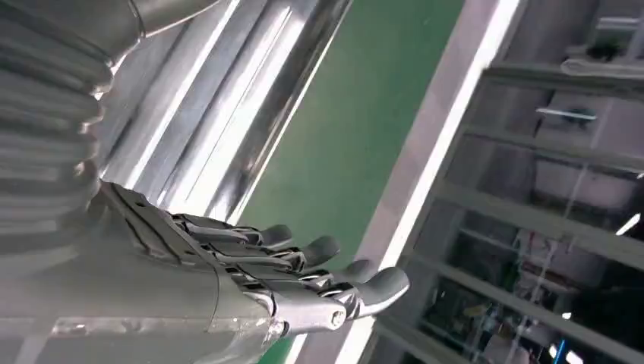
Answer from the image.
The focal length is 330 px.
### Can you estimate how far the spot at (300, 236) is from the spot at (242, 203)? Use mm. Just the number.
247

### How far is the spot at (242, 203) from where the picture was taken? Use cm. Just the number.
28.8

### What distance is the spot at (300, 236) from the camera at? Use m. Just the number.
0.524

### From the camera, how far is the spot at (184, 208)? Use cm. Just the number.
25.5

